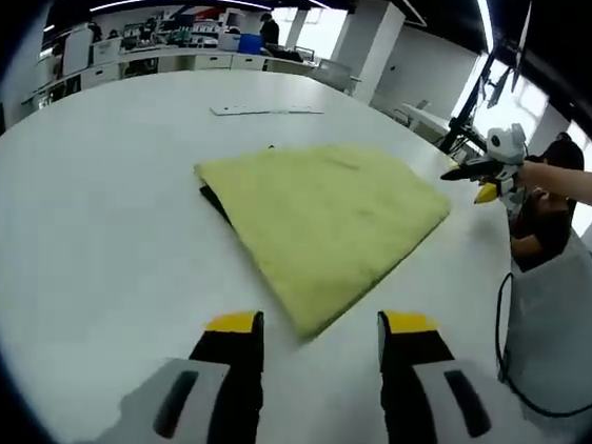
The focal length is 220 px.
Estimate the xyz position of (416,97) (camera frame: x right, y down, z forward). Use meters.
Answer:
(2.569, -2.754, 3.778)

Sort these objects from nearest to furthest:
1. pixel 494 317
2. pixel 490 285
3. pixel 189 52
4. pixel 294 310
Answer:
1. pixel 294 310
2. pixel 494 317
3. pixel 490 285
4. pixel 189 52

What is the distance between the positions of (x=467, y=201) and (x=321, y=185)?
0.381m

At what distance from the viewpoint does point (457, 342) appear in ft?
0.478

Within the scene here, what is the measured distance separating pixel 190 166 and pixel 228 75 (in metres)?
0.661

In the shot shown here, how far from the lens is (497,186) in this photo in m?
0.246

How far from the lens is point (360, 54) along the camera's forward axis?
3.228 metres

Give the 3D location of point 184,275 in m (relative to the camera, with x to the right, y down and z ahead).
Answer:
(-0.082, 0.038, 0.145)

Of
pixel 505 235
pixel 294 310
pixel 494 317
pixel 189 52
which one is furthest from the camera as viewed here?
pixel 189 52

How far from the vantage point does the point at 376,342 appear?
5.52 inches

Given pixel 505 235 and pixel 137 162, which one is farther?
pixel 505 235

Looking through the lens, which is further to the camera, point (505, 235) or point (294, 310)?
point (505, 235)

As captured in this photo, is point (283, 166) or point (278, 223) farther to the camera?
point (283, 166)

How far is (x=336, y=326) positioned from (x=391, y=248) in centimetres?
11.0

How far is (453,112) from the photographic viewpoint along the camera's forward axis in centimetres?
331.6

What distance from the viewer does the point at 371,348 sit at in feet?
0.445

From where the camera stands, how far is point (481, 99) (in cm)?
56.1

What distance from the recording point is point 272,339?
5.10 inches

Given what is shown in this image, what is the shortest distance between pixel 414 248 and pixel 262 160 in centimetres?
21.2

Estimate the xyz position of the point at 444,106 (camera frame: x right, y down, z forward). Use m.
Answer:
(3.034, -2.442, 3.429)

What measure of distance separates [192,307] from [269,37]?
5.054m

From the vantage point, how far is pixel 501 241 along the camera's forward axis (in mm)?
318

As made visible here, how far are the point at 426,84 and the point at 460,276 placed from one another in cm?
515.5
